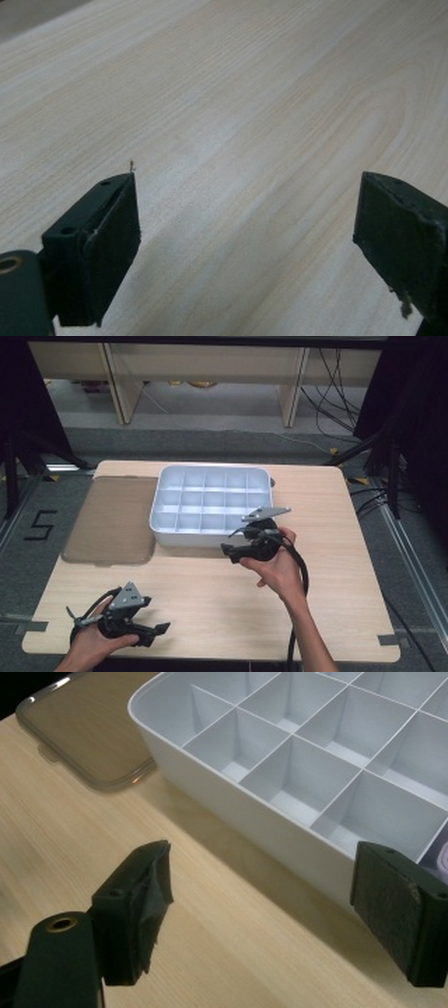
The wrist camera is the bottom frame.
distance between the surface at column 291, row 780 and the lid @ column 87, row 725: 258 millimetres
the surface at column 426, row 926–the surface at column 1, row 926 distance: 290 millimetres
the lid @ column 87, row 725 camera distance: 369 millimetres
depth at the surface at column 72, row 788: 317 millimetres
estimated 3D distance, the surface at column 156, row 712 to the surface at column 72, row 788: 121 millimetres
